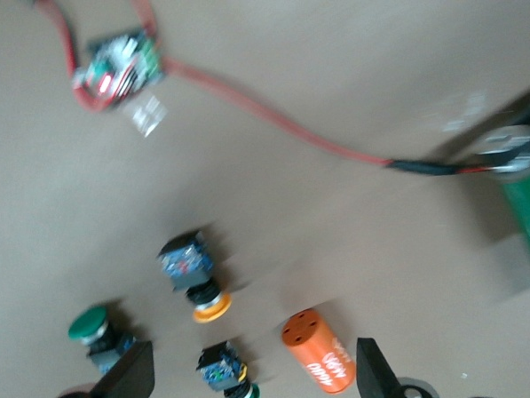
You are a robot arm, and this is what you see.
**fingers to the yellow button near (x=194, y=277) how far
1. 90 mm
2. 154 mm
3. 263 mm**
2

